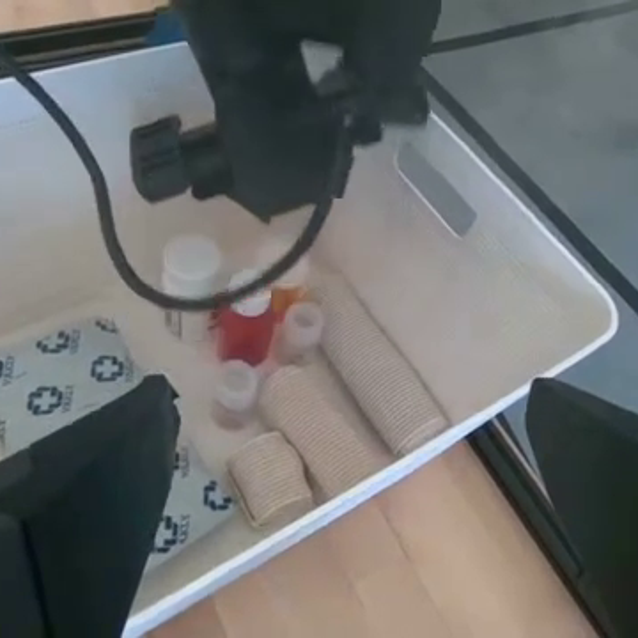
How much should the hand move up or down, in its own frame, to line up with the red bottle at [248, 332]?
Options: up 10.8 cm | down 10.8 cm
down 10.8 cm
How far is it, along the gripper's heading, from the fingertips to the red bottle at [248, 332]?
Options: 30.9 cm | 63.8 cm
30.9 cm
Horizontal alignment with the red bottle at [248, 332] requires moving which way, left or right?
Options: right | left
left
